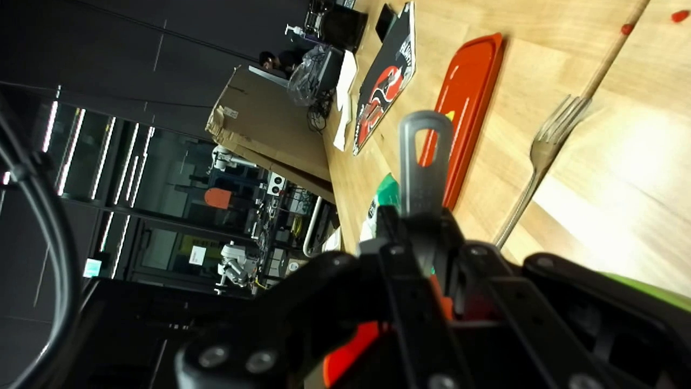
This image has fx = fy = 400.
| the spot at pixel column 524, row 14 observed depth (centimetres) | 43 |
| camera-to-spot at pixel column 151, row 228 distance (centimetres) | 482 |
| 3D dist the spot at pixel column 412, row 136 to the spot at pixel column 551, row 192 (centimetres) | 25 |
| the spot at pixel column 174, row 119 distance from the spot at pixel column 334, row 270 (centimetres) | 497 |
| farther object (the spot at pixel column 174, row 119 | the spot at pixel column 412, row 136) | spot at pixel column 174, row 119 |
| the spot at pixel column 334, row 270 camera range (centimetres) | 11 |
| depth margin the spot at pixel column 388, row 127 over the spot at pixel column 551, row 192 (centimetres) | 43 |
